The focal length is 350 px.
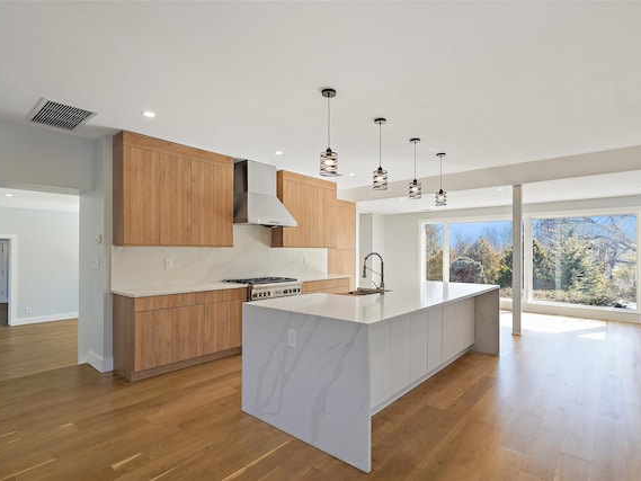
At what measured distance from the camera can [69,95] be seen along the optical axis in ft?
9.39

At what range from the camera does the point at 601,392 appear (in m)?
3.14

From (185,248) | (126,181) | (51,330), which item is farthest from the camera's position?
(51,330)

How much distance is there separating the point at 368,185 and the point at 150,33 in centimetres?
510

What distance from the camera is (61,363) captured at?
4.12 metres

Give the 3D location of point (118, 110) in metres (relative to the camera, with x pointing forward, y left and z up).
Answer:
(3.16, 1.77, 1.14)

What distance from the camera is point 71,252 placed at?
23.6 ft

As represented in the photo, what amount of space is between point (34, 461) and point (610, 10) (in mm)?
4122

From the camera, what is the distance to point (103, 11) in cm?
185

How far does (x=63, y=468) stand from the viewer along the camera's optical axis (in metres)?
2.14

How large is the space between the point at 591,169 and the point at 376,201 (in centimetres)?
354

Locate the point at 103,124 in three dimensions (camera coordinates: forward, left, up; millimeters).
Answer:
(3489, 2097, 1123)

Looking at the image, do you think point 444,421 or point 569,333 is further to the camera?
point 569,333

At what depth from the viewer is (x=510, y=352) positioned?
4429mm

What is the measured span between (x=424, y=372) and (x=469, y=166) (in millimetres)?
3192

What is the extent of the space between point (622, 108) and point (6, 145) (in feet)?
18.3

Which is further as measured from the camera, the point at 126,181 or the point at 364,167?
the point at 364,167

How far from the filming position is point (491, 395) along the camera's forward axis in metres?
3.09

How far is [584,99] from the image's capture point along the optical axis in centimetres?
280

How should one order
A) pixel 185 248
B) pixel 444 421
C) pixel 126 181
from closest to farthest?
pixel 444 421
pixel 126 181
pixel 185 248

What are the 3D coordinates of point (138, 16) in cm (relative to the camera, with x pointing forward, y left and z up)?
(188, 95, 117)

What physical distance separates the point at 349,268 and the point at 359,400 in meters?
5.44

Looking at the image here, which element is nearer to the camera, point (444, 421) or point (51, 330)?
point (444, 421)
